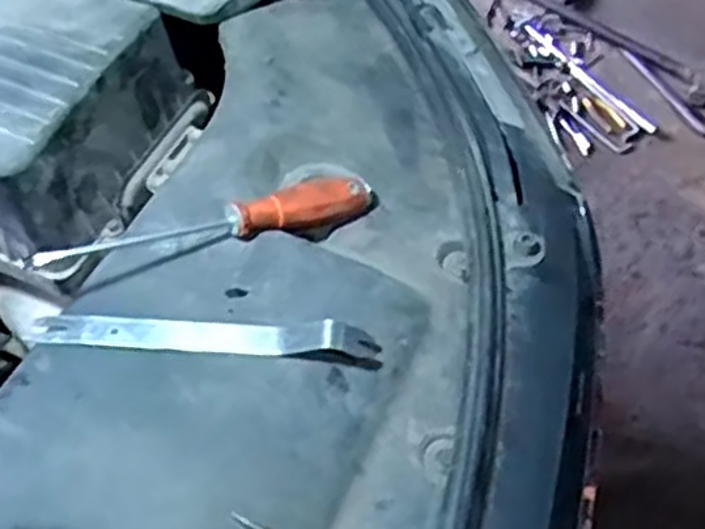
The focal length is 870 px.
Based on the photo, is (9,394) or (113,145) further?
(113,145)

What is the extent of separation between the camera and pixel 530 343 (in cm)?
66.6

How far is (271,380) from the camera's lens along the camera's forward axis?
22.73 inches

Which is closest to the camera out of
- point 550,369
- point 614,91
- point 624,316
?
point 550,369

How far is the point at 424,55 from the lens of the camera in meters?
0.814

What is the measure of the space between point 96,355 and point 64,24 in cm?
31.1

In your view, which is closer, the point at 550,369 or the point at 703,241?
the point at 550,369

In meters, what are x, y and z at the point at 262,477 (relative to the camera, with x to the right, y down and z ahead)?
(-0.056, 0.132, 0.539)

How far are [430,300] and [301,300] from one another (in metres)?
0.107

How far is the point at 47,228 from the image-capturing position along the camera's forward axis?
704mm

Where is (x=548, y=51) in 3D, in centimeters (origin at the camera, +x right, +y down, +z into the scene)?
(52.6, -56.9, 233.5)

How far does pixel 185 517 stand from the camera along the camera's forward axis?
1.717ft

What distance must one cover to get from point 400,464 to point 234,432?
11.5cm

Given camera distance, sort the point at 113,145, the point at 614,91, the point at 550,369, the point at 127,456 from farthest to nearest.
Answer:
1. the point at 614,91
2. the point at 113,145
3. the point at 550,369
4. the point at 127,456

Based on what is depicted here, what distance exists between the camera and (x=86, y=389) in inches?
22.16

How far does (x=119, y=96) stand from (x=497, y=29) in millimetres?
1878

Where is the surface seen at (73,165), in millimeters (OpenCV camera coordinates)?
(-227, -81, 710)

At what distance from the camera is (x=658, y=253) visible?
6.061 feet

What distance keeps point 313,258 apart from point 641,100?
182.2 centimetres

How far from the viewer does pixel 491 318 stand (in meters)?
0.658

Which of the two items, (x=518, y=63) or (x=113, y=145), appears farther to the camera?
(x=518, y=63)

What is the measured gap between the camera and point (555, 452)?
2.033 feet

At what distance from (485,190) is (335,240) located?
153 mm
